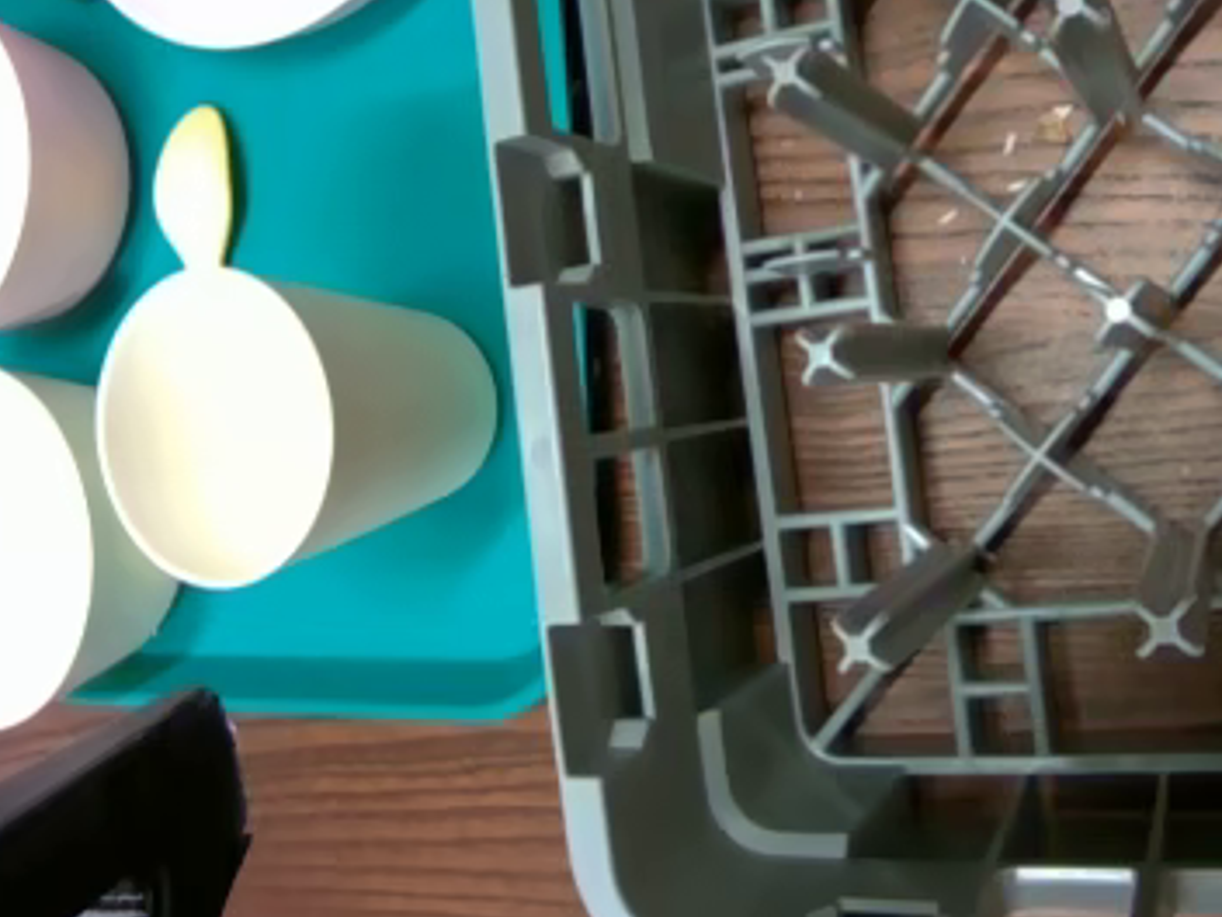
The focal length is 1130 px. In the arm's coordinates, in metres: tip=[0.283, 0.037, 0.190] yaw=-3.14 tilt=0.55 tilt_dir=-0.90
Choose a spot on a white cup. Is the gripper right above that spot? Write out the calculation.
White cup: pixel (12, 588)
Going straight down, the gripper lands at: (1058, 481)
Gap right in the picture ≈ -0.351 m
Gap up in the picture ≈ -0.054 m
Picture right, in the arm's axes = (cos(yaw), sin(yaw)) = (cos(-3.14), sin(-3.14)) = (-1.000, -0.002)
Picture up, in the arm's axes = (-sin(yaw), cos(yaw)) = (0.002, -1.000)
Move = gap right × picture right + gap up × picture up = -0.351 × (-1.000, -0.002) + (-0.054) × (0.002, -1.000) = (0.351, 0.055) m
Goal = tip + move = (0.283, 0.037) + (0.351, 0.055) = (0.634, 0.092) m
Length of the move = √(0.351² + 0.055²) = 0.355 m
Lined up (within 0.02 m)? 0.355 ≥ 0.02, so no
